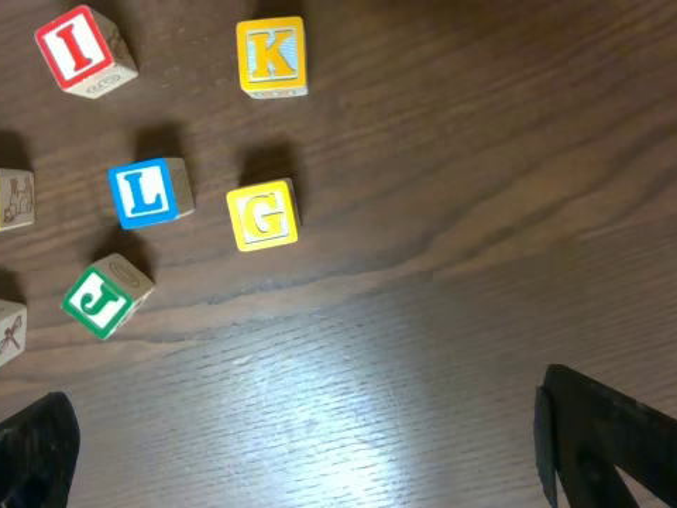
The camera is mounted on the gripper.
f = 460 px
Question: Give the horizontal offset in the image from the fingertips to the yellow block near column 261, row 203. Use centimeters.
Answer: Left by 1.6 centimeters

Question: How much left-right adjustment before the fingers are lined up with the wooden cube near column 89, row 58?
[1] right by 9.6 centimeters
[2] left by 9.6 centimeters
Answer: 2

Question: Would the hand remain short of the wooden cube near column 89, row 58 following a 22 centimeters forward move along its axis?
[1] Yes
[2] No
Answer: 2

Question: Find how much the yellow block near column 261, row 203 is above or below the end effector axis, per the wrist camera. Use centimeters.
Answer: Up by 0.1 centimeters

Question: In the wrist-mounted camera's frame, is an up or a down shift needed to point at the wooden cube near column 89, row 58?
[1] down
[2] up
Answer: 2

